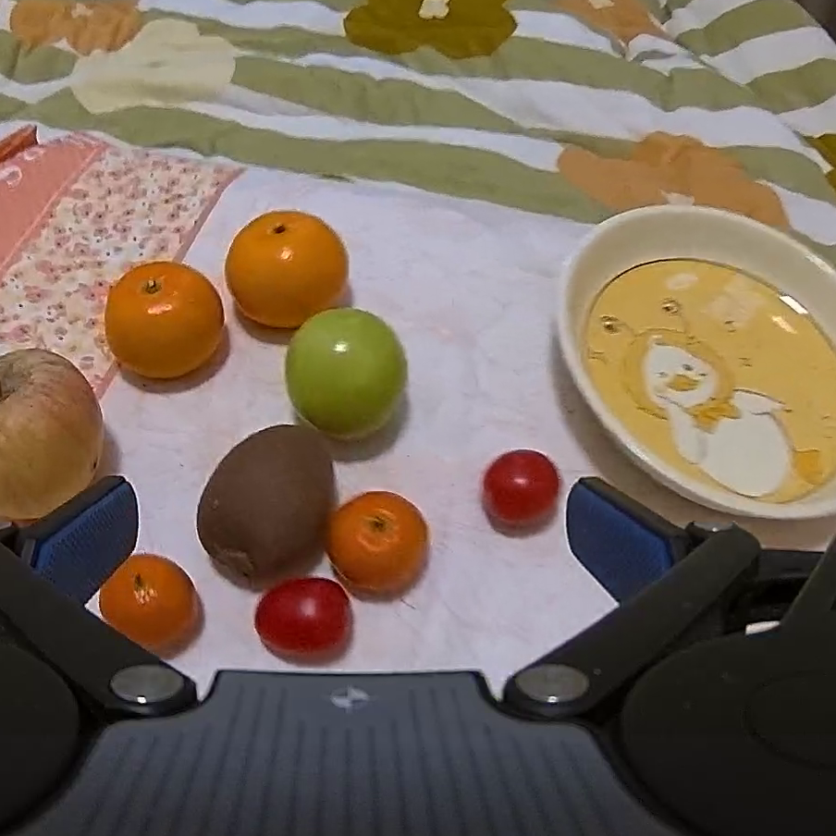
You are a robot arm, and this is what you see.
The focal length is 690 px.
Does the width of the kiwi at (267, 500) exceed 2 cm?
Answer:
yes
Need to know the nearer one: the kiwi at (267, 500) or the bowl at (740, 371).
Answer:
the kiwi
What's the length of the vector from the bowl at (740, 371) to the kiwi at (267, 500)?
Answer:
approx. 245 mm
